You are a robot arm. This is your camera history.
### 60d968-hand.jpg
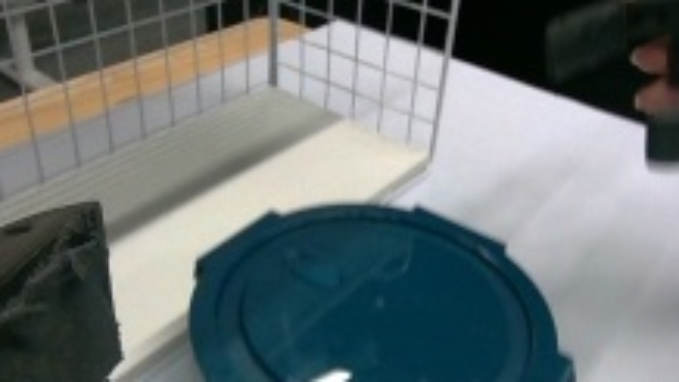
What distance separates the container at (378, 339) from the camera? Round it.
26 cm
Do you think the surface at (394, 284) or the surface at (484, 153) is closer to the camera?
the surface at (394, 284)
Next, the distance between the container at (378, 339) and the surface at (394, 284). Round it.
3 cm
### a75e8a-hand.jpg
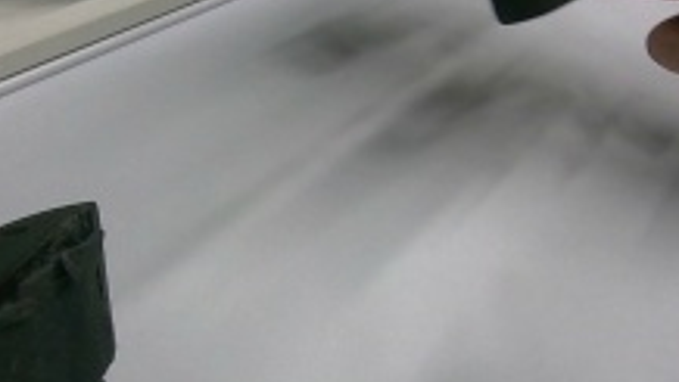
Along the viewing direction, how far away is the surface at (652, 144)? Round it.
29 cm
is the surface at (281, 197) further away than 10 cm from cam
yes
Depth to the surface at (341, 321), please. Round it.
19 cm
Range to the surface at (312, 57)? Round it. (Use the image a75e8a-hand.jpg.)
28 cm
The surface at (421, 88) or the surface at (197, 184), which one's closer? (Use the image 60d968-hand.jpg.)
the surface at (197, 184)
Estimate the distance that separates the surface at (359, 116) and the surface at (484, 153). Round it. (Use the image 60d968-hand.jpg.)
10 cm
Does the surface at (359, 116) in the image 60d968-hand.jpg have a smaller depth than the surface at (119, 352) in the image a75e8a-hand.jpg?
no
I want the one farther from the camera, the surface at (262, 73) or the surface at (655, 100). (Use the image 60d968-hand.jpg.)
the surface at (262, 73)
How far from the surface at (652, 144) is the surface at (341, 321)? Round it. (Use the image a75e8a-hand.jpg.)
18 cm
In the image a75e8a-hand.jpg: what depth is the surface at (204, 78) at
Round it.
25 cm
